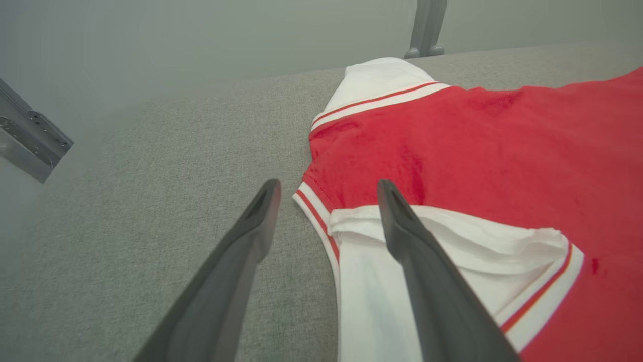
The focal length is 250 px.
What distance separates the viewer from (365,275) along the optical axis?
149 millimetres

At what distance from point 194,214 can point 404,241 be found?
17.0 centimetres

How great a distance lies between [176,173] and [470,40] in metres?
0.742

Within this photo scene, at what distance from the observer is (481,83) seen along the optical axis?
0.281 metres

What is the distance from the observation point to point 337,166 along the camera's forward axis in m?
0.194

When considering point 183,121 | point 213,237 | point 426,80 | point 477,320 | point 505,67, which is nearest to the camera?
point 477,320

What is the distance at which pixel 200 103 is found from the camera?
30.3 cm

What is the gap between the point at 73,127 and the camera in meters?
0.633

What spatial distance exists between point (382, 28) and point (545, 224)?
1.837 ft

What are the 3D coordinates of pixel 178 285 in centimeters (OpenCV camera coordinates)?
(-9.4, 7.5, 15.9)

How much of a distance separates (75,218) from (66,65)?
55.6cm

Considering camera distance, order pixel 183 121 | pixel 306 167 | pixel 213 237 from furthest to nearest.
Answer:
1. pixel 183 121
2. pixel 306 167
3. pixel 213 237

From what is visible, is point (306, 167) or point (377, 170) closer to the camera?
point (377, 170)

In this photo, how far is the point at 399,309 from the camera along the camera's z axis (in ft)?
0.438

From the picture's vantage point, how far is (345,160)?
19.6 centimetres

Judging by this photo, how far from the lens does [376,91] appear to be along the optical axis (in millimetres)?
237

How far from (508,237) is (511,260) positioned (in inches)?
0.52

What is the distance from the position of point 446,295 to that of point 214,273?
0.198 feet

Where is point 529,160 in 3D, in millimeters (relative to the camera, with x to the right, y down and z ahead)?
(166, -10, 192)

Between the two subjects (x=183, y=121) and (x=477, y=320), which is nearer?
(x=477, y=320)

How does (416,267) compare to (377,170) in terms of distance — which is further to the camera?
(377,170)

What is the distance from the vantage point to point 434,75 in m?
0.304

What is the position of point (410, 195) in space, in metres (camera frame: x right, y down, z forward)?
(0.065, 0.017, 0.179)
